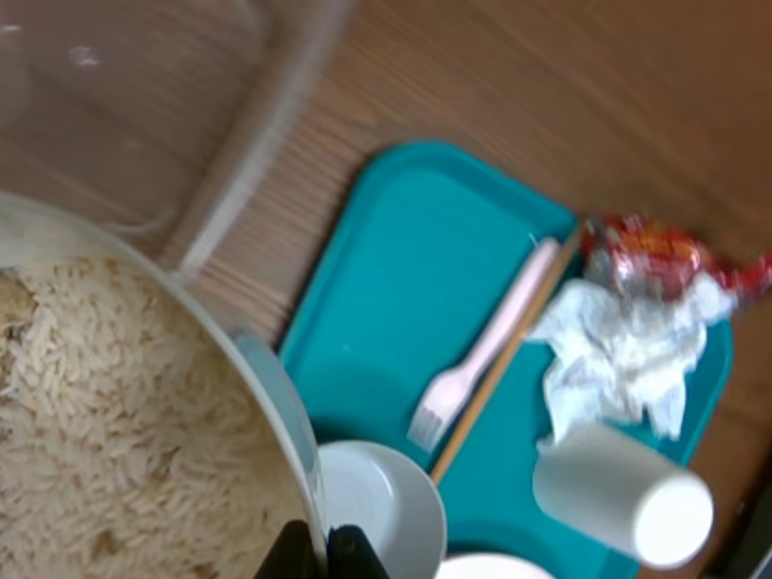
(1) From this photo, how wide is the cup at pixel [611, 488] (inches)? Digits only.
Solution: 2.5
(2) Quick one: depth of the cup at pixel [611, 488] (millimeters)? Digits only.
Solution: 353
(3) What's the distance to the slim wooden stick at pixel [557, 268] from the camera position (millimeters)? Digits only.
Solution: 379
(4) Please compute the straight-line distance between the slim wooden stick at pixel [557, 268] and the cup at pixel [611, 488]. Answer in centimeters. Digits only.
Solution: 13.7
